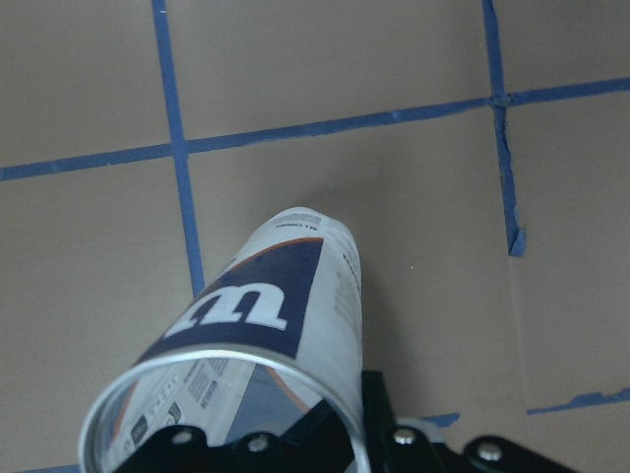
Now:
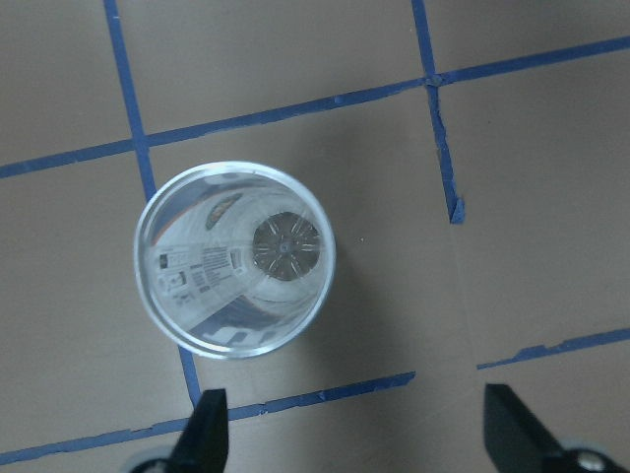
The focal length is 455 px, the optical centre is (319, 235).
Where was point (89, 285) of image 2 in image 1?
[114, 298]
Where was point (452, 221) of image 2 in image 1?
[511, 253]
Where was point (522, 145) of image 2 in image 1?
[592, 176]
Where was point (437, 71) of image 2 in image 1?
[506, 90]
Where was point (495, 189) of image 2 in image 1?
[560, 222]
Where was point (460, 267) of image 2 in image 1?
[516, 304]
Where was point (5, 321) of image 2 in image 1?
[22, 331]
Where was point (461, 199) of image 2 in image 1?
[522, 230]
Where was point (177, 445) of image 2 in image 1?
on the gripper
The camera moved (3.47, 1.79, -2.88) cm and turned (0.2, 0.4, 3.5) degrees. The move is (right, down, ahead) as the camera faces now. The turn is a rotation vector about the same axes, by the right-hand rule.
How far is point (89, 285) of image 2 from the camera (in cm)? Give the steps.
Same point in image 1: (114, 298)
Lens distortion: small
With the camera's turn undone = (114, 298) rotated by (-0.2, -0.4, -3.5) degrees = (114, 312)
Parallax in y = 312 − 285 = 27 px
Pixels from centre = 312 − 235 = 77 px
Depth = (focal length × move down − pixels from centre × move ahead) ÷ parallax = (455 × 1.79 − 77 × (-2.88)) ÷ 27 = (814.45 − (-221.76)) ÷ 27 = 1036.21 ÷ 27 = 38.4 cm
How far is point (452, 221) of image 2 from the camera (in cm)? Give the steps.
Same point in image 1: (511, 253)
Lens distortion: small
With the camera's turn undone = (511, 253) rotated by (-0.2, -0.4, -3.5) degrees = (508, 243)
Parallax in x = 508 − 452 = 56 px
Pixels from centre = 508 − 319 = 189 px
Depth = (focal length × move right − pixels from centre × move ahead) ÷ parallax = (455 × 3.47 − 189 × (-2.88)) ÷ 56 = (1578.85 − (-544.32)) ÷ 56 = 2123.17 ÷ 56 = 37.9 cm
